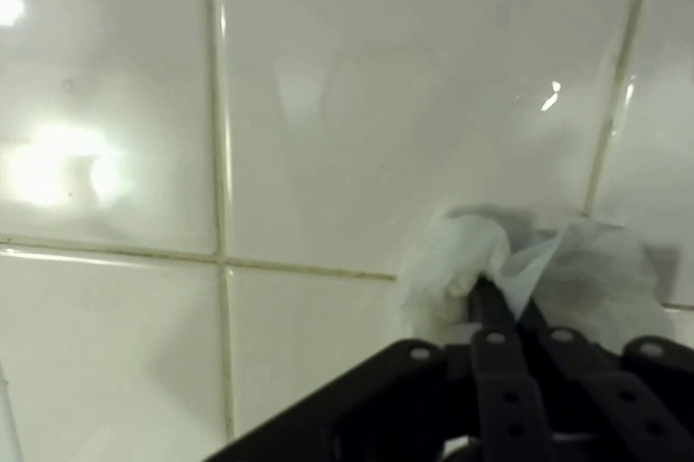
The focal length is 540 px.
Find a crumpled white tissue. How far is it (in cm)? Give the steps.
Position in the image: (600, 271)
Endpoints: (399, 272), (657, 284)
Apparent size = sqrt((657 - 399)^2 + (284 - 272)^2) = 258 px
Actual size: about 8.1 cm
Depth = focal length * actual size / apparent size = 540 * 8.1 / 258 = 17.0 cm
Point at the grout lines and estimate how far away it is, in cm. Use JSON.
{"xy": [221, 260], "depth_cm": 17.5}
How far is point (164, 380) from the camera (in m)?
0.20
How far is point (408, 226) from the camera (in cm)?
16.7
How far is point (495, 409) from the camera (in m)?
0.09
